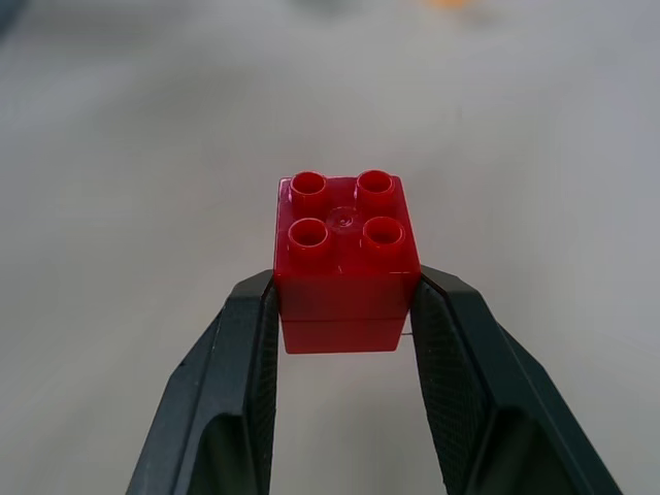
How far is the red cube at (345, 259) from where the picture was taken? Measure in centimeters. Answer in JSON. -> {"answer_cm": 8.9}
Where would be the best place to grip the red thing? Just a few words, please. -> By its flat opposite sides
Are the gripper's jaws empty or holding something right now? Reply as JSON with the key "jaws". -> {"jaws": "holding something"}
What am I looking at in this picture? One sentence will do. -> A red plastic toy block with four hollow round studs is held between two dark gripper fingers above a blurry, pale grey surface.
So how far away from us is the spot at pixel (449, 442) in this picture? Measure in centimeters. Answer in JSON. -> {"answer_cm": 7.1}
